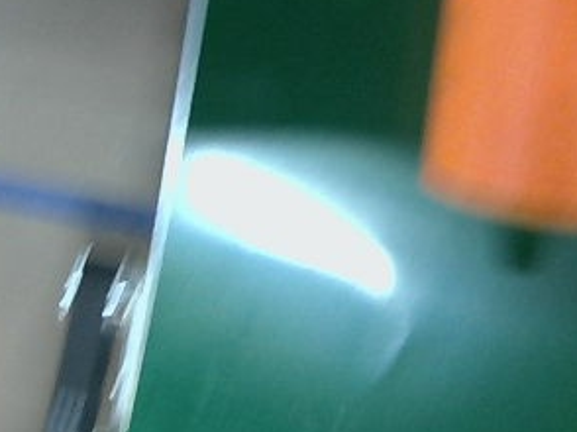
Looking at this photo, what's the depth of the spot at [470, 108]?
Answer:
It's 20.1 cm away.
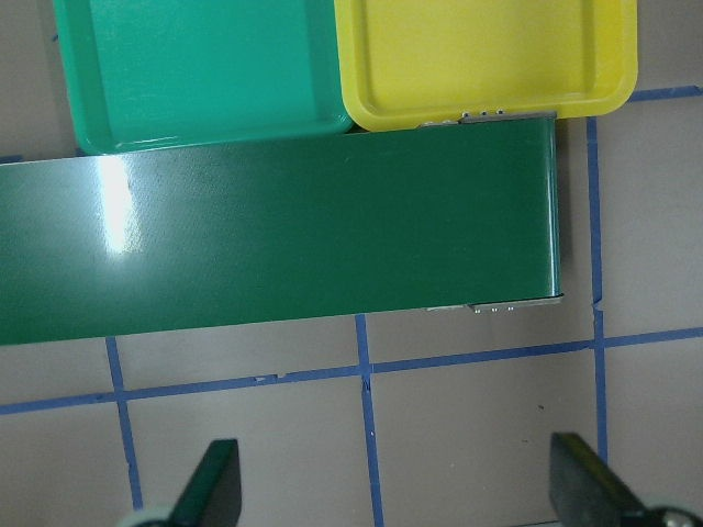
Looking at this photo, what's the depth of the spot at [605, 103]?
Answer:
It's 45.5 cm away.
